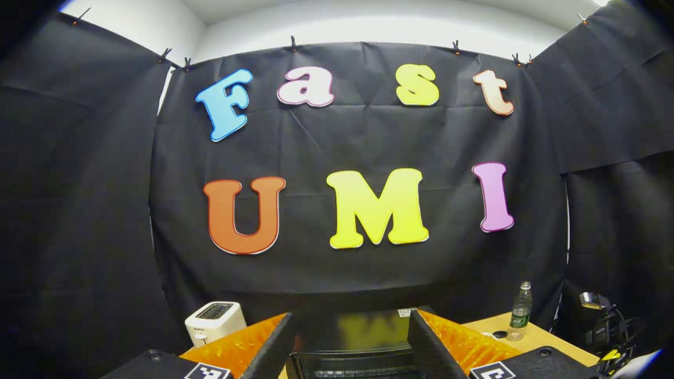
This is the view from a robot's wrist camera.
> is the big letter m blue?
no, the big m is yellow.
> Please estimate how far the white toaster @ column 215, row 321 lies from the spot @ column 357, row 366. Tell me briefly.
My estimate is 37.2 centimetres.
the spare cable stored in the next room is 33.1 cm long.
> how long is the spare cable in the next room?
33.1 cm
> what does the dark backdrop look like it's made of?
it looks like black fabric.
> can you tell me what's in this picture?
a wide-angle view past two orange gripper fingers shows a table with a white appliance and a clear bottle, in front of a black curtain with colorful letters spelling "fast umi".
